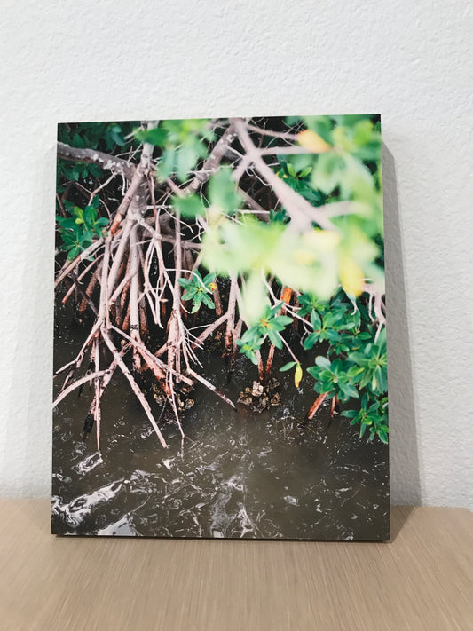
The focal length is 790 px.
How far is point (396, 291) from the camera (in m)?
0.502
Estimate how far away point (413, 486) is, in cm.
51.1
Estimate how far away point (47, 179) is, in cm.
50.9
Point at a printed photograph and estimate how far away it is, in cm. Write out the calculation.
Location: (222, 331)
Endpoints: (222, 118), (222, 537)
Apparent size = 537 - 118 = 419 px
Actual size: about 25.4 cm
Depth = focal length * actual size / apparent size = 790 * 25.4 / 419 = 47.9 cm
